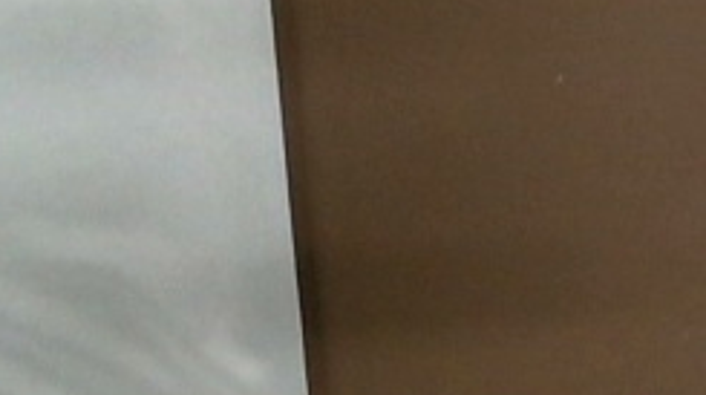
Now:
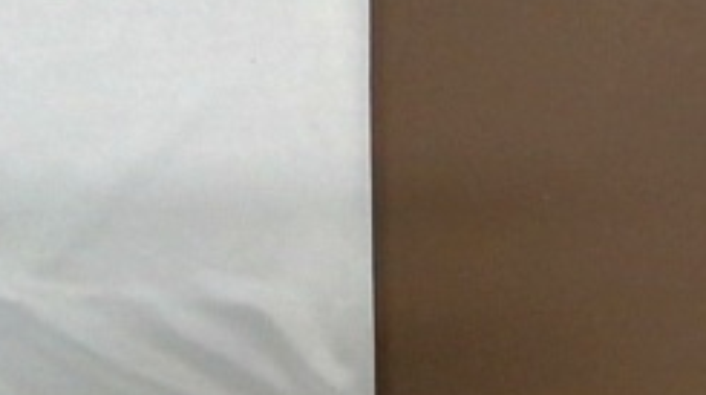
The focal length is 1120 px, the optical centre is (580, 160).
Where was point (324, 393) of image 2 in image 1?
[228, 392]
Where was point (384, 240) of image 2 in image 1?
[304, 159]
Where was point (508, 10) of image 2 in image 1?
out of view
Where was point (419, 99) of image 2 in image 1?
out of view
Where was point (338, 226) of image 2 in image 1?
[228, 139]
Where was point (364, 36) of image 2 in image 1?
out of view
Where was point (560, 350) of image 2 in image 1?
[588, 315]
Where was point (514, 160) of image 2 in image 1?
[506, 23]
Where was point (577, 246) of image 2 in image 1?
[611, 157]
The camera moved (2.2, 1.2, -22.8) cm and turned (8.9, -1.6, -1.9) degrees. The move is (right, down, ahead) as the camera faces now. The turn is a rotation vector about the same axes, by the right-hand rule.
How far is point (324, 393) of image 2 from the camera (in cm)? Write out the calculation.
Match in image 1: (228, 392)
Lens distortion: small
With the camera's turn undone = (228, 392) rotated by (-8.9, 1.6, 1.9) degrees = (236, 566)
Disparity in y = 566 - 393 = 173 px
Pixels from centre = 566 - 160 = 406 px
Depth = (focal length × move down - pixels from centre × move ahead) / disparity = (1120 × 1.2 - 406 × (-22.8)) / 173 = (1344 - (-9256.8)) / 173 = 10600.8 / 173 = 61.3 cm
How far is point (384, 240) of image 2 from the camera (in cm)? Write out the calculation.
Match in image 1: (304, 159)
Lens distortion: small
With the camera's turn undone = (304, 159) rotated by (-8.9, 1.6, 1.9) degrees = (331, 325)
Disparity in y = 325 - 240 = 85 px
Pixels from centre = 325 - 160 = 165 px
Depth = (focal length × move down - pixels from centre × move ahead) / disparity = (1120 × 1.2 - 165 × (-22.8)) / 85 = (1344 - (-3762)) / 85 = 5106 / 85 = 60.1 cm
